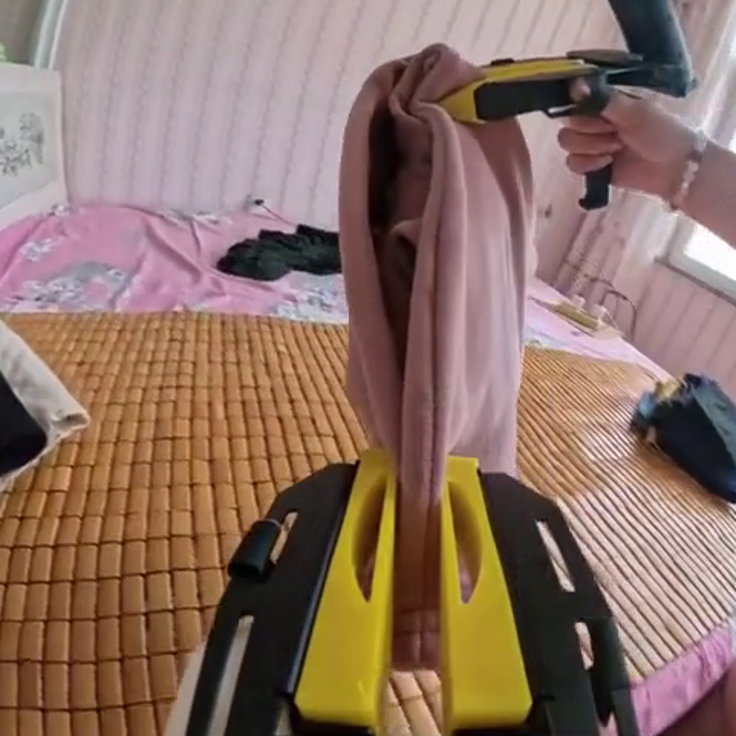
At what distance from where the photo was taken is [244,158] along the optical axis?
2.010 meters

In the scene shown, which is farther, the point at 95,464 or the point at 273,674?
the point at 95,464

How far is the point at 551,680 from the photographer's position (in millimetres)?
53

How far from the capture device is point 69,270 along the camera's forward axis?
1118 millimetres

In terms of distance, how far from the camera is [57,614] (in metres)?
0.332

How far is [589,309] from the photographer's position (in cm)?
187.2

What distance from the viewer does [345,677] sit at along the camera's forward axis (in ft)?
0.190

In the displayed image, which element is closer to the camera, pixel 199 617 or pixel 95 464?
pixel 199 617

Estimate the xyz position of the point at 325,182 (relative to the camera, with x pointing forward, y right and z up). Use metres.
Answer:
(2.192, -0.237, 0.968)

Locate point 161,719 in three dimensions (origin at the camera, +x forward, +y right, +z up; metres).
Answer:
(0.265, -0.189, -0.282)

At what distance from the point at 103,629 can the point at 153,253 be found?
1262 mm

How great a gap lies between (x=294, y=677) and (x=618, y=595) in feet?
2.090

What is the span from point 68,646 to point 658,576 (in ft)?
2.690

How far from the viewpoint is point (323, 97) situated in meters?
1.955

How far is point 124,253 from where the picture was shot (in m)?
1.309

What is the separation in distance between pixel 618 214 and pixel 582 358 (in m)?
1.582

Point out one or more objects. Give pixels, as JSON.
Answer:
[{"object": "pink long sleeve shirt", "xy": [438, 280]}]

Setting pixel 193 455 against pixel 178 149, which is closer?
pixel 193 455
